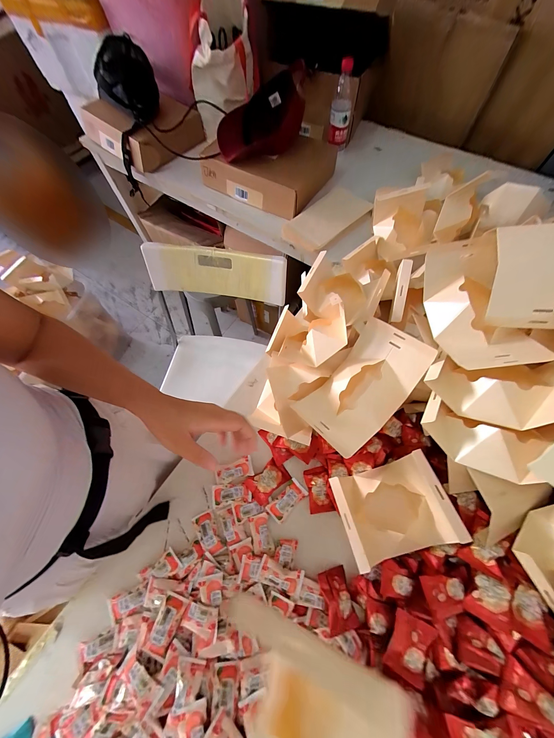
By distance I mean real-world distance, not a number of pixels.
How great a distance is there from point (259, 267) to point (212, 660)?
783 mm

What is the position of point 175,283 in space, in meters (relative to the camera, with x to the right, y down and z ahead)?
(-0.306, -0.258, 0.779)

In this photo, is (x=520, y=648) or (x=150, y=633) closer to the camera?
(x=520, y=648)

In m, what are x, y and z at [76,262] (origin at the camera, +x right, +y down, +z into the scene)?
(-1.386, -0.732, 1.788)

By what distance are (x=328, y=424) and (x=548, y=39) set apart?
125.9cm

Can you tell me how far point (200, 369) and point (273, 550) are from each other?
0.682 m

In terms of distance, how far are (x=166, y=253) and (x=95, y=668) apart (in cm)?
83.5

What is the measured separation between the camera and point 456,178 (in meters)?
0.801

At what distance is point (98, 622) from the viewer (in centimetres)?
41.9

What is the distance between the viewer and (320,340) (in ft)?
1.572

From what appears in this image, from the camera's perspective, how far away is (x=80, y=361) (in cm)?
31.6

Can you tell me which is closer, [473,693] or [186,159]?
[473,693]

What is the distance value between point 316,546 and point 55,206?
87.15 inches

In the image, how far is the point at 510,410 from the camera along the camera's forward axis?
1.150ft

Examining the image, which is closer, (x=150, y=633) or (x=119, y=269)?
(x=150, y=633)

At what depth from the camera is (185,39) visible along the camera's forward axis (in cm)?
72.6

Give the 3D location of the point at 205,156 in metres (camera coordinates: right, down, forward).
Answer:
(-0.213, -0.632, 0.769)

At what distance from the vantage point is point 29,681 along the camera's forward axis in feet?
1.304

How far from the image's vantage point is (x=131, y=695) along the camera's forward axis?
357mm

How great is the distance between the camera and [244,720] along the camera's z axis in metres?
0.343

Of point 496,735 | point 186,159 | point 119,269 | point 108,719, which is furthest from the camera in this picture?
point 119,269

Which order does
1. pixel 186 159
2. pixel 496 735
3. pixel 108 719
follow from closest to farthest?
pixel 496 735
pixel 108 719
pixel 186 159

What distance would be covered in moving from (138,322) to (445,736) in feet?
5.571
